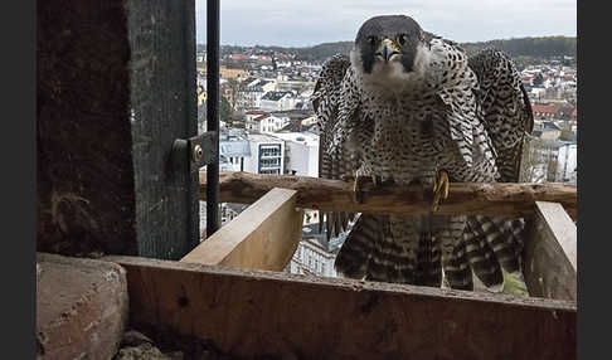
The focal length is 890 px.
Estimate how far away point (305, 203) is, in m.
1.234
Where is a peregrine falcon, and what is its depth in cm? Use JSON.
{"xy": [423, 146], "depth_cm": 132.1}
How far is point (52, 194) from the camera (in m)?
0.833
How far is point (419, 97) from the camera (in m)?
1.256
